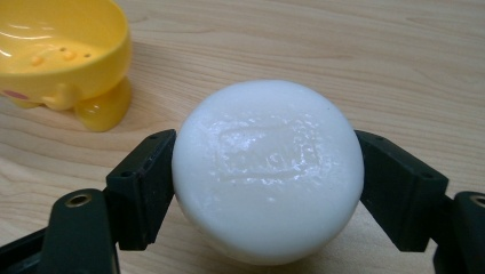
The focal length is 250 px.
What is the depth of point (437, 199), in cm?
6.7
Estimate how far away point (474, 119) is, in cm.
15.8
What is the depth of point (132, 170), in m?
0.069
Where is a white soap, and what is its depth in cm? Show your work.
Location: (268, 164)
Edge pixels: (206, 98), (328, 240)
Apparent size = sqrt((328 - 206)^2 + (240 - 98)^2) = 187 px
Actual size: about 6.0 cm
Distance from the camera = focal length * actual size / apparent size = 250 * 6.0 / 187 = 8.0 cm
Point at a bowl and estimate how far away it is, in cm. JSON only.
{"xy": [66, 43], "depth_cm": 17.0}
